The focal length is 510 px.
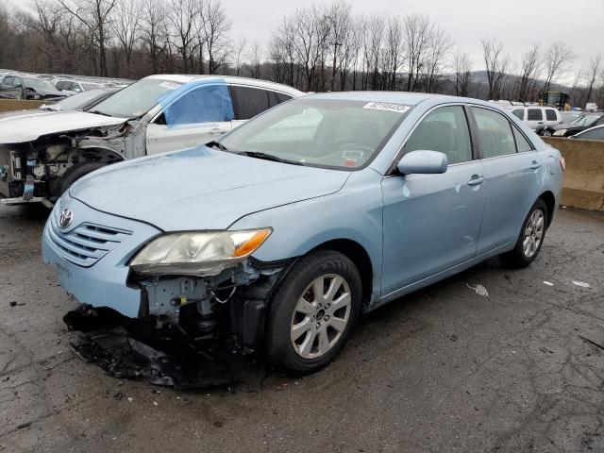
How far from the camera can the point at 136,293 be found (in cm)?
247

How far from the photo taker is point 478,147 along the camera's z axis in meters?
4.20

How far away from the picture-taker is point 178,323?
266cm

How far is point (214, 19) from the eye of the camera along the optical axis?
188ft

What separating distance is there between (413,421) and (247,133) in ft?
8.28

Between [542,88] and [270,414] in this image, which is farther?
[542,88]

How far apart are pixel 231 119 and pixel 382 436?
5.14 meters

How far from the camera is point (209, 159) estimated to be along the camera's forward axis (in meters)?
3.59

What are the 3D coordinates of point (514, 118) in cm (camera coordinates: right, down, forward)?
(206, -105, 495)

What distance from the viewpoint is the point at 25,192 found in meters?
5.51

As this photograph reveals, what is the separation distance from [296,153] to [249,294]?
4.17 feet

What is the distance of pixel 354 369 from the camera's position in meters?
3.17

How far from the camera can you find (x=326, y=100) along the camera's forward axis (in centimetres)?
420

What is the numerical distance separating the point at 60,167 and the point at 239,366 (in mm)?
3918

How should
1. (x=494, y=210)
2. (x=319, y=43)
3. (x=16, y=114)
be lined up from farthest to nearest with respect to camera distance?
(x=319, y=43), (x=16, y=114), (x=494, y=210)

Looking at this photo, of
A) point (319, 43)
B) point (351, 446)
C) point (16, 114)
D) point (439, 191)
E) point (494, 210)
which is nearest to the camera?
point (351, 446)

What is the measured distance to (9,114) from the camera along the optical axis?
6828 millimetres

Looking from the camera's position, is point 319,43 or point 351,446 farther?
point 319,43

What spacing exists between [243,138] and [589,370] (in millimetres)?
2951

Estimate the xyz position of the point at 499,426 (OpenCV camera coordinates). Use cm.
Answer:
(105, 106, 270)

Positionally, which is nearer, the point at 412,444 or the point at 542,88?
the point at 412,444

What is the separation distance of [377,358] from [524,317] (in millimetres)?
1519

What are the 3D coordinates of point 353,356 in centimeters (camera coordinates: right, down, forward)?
(34, 85, 334)
